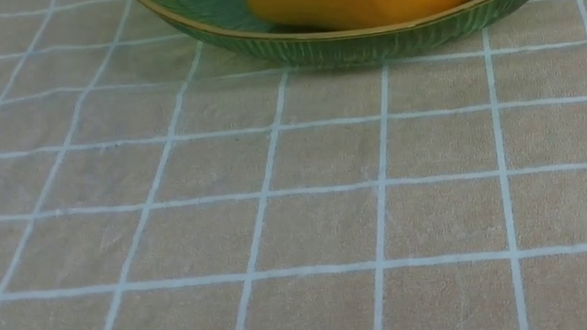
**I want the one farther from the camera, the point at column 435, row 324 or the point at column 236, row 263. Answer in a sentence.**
That would be the point at column 236, row 263.

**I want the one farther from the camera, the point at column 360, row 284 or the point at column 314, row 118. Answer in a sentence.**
That would be the point at column 314, row 118.

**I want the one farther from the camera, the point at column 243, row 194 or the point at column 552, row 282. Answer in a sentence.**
That would be the point at column 243, row 194.

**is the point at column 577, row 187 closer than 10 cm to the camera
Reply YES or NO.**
NO

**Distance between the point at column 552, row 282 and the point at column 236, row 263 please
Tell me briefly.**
Approximately 11.4 cm.

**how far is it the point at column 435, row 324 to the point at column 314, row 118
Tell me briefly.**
Close to 12.0 cm.

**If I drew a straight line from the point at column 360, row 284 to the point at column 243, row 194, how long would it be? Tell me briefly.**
~6.9 cm

